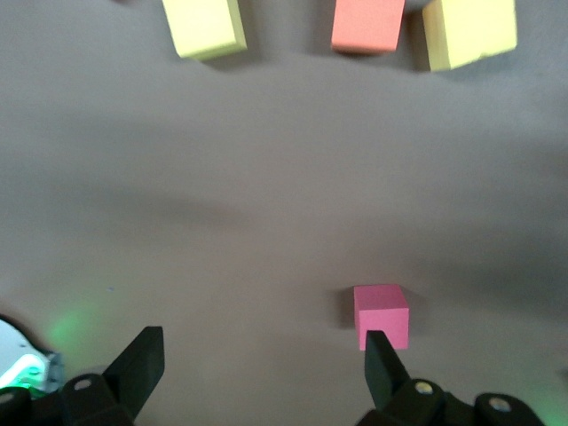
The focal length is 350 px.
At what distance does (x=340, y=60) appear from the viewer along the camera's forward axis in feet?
1.237

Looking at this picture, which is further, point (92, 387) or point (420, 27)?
point (420, 27)

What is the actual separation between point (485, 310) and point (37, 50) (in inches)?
25.64

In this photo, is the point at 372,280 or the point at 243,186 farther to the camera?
the point at 372,280

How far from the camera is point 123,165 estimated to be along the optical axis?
0.438 metres

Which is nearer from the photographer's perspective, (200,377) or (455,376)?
(455,376)

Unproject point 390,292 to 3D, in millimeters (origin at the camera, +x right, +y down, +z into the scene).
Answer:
(134, 98, 443)

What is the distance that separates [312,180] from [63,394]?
35.3cm

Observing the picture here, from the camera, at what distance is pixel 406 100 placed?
1.262 feet

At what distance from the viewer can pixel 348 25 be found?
310 mm

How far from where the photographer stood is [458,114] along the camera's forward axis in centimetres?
38.5

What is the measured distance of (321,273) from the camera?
467 millimetres

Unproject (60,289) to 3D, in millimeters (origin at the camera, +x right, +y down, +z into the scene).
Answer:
(-340, 110, 513)

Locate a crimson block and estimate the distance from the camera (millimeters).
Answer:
(382, 313), 409 millimeters

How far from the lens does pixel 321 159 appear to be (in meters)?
0.415

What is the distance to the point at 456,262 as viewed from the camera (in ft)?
1.462

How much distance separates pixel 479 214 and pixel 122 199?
45.8 cm

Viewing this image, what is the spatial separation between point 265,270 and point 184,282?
0.396 feet
